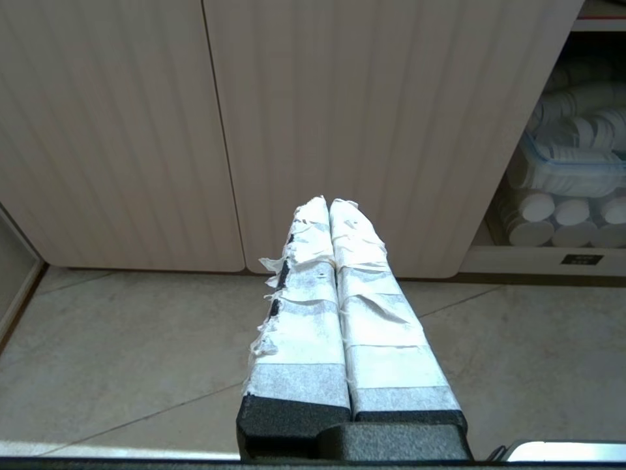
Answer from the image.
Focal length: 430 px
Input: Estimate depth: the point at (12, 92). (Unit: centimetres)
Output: 55.5 cm
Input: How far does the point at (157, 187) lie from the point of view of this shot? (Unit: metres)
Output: 0.684 m
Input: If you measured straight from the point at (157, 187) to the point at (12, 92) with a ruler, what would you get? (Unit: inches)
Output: 9.1 in
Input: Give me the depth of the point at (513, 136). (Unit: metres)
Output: 0.601 m
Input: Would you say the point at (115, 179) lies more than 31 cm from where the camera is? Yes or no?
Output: Yes
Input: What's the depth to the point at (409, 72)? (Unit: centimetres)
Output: 53.1 cm
